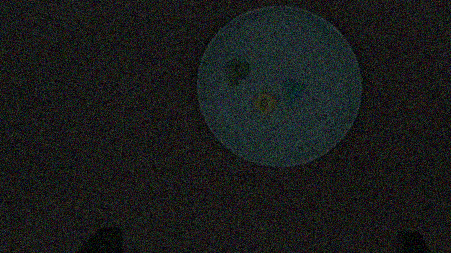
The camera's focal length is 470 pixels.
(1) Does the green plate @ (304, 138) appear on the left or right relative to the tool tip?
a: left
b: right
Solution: b
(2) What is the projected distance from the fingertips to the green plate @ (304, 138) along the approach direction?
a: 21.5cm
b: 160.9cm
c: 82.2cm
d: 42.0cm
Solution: d
